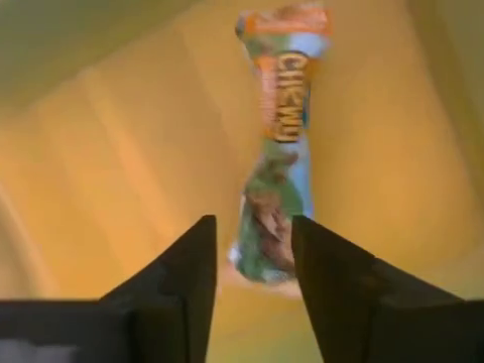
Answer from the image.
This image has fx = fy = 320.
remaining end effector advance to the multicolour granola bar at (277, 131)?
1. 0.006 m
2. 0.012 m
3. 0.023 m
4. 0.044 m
4.
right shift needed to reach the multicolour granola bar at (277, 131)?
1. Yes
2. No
1.
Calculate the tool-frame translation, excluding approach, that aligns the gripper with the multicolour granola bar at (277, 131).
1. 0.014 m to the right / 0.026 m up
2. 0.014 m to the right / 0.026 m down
1.
